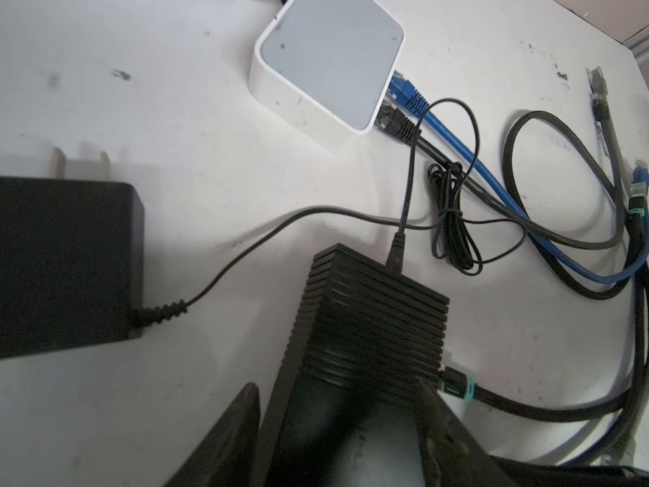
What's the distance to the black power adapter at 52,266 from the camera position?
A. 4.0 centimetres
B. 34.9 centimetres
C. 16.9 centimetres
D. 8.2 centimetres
D

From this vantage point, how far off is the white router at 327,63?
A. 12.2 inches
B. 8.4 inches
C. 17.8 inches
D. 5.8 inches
D

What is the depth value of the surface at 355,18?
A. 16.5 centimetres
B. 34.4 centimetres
A

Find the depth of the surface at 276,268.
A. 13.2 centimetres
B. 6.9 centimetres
A

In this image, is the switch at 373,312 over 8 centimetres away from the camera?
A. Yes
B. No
A

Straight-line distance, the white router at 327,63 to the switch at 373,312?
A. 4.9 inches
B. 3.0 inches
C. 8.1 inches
A

